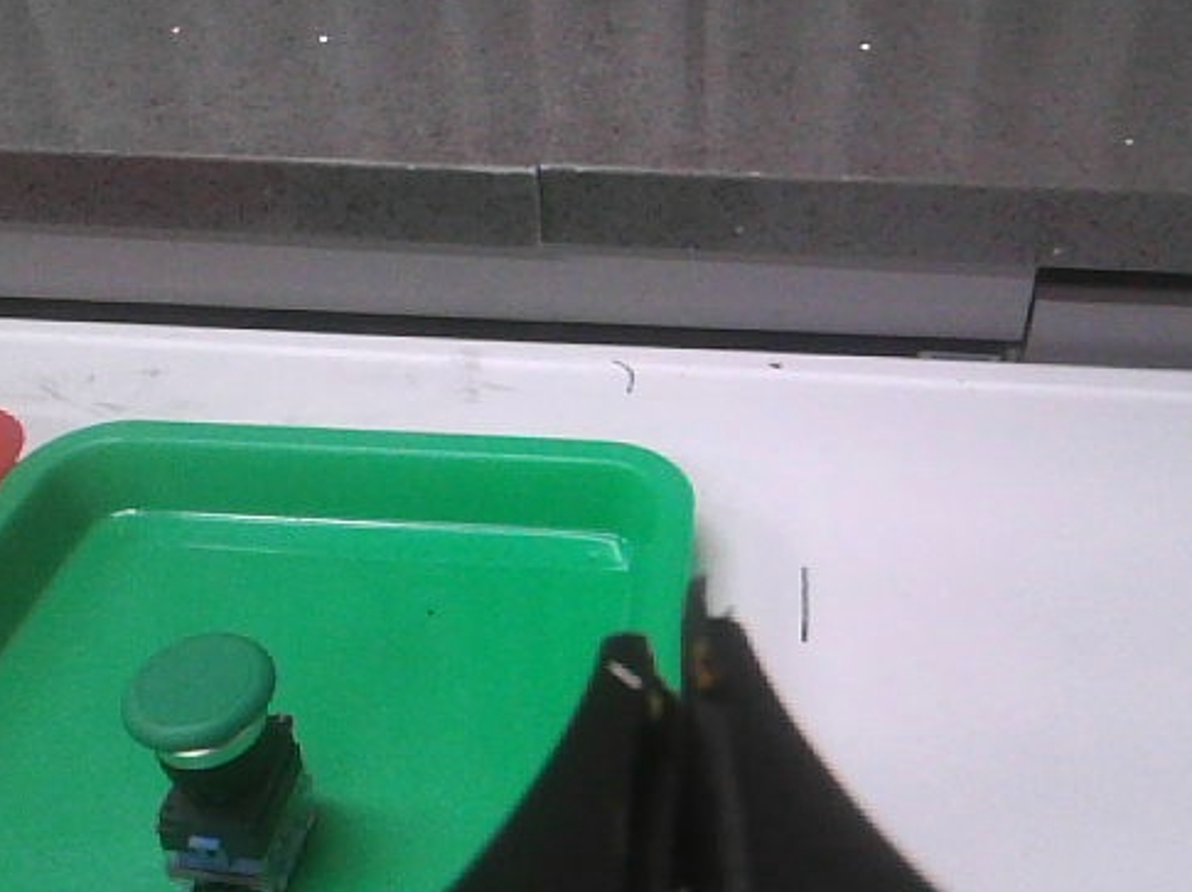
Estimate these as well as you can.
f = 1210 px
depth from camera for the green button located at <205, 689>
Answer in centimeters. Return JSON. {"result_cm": 31.1}
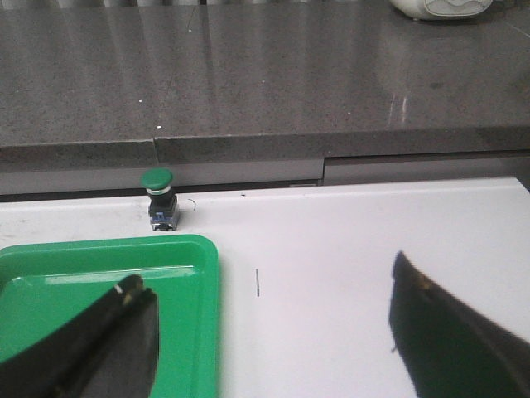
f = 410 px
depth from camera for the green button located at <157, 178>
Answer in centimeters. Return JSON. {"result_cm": 49.2}
